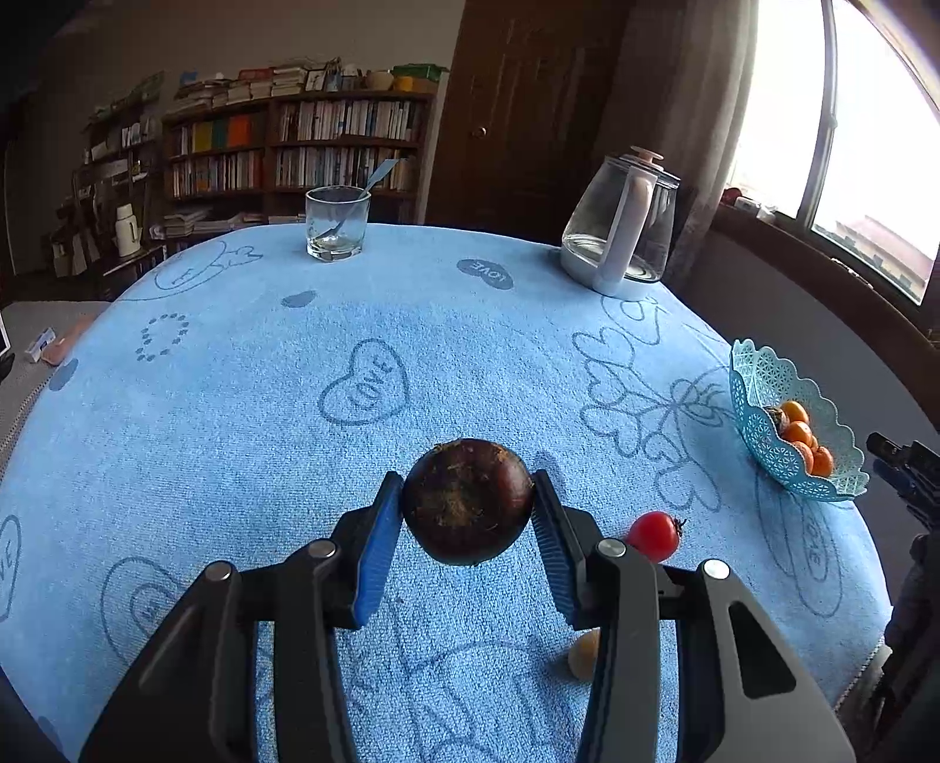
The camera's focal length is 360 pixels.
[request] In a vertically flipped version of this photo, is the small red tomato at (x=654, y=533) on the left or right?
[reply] right
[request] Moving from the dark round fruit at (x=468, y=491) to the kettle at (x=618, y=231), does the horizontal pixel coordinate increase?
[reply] yes
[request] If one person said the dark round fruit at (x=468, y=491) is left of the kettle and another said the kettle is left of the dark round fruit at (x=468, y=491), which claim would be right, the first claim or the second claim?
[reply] the first claim
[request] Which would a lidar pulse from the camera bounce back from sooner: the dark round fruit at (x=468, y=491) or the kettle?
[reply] the dark round fruit
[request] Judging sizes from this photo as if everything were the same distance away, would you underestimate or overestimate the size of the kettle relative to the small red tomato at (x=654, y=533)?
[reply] underestimate
